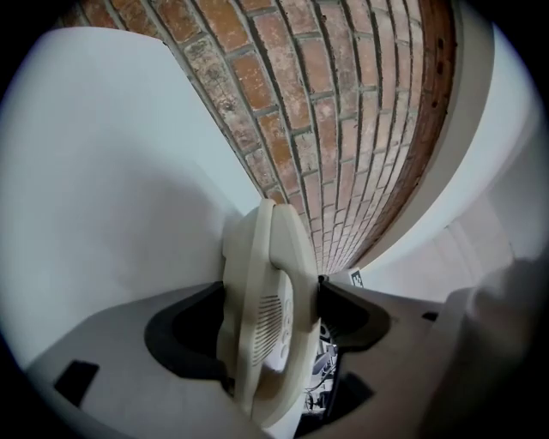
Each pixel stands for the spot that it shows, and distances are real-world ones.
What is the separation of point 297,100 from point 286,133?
0.235 ft

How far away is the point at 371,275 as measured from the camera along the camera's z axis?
174.4 centimetres

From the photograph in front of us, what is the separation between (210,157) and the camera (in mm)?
190

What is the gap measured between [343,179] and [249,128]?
0.323 metres

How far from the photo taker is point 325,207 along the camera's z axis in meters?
0.492

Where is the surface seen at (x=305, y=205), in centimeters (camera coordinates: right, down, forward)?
(11.8, -5.2, 46.5)

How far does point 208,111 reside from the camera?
190mm

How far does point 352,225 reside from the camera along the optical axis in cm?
66.6

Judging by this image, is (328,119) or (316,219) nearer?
(328,119)

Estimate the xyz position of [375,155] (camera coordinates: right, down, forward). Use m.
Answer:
(0.313, -0.198, 0.315)

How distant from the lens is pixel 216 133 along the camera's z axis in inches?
8.44

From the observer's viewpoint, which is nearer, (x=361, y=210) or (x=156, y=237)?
(x=156, y=237)

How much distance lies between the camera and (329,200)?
46.0 cm

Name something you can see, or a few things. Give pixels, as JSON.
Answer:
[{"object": "telephone", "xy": [269, 325]}]

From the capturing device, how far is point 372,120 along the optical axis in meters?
0.229

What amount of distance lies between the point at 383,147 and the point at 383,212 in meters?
0.457

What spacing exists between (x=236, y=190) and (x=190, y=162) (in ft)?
0.370

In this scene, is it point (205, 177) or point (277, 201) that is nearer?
point (205, 177)
